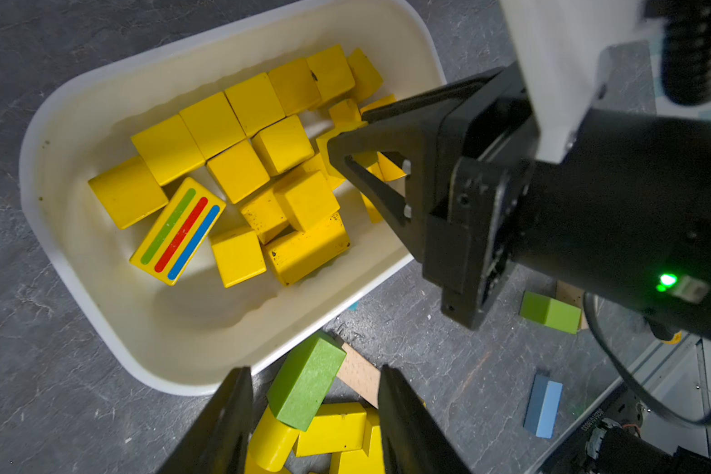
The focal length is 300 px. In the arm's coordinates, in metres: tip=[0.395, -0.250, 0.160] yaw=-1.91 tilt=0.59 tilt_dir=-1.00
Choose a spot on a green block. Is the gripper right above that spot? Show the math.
Green block: at (304, 379)
Where the gripper would land: (240, 285)
Gap right in the image ~ 0.040 m
Gap up in the image ~ -0.062 m
Image right, in the arm's axes = (cos(yaw), sin(yaw)) = (cos(-1.91), sin(-1.91)) = (-0.333, -0.943)
Image up, in the arm's axes = (-sin(yaw), cos(yaw)) = (0.943, -0.333)
Move = gap right * image right + gap up * image up = 0.040 * (-0.333, -0.943) + (-0.062) * (0.943, -0.333) = (-0.072, -0.017) m
New position = tip + move = (0.395, -0.250) + (-0.072, -0.017) = (0.323, -0.267) m
Length of the move = sqrt((-0.072)**2 + (-0.017)**2) = 0.074 m
Lined up (within 0.02 m)? 0.074 >= 0.02, so no
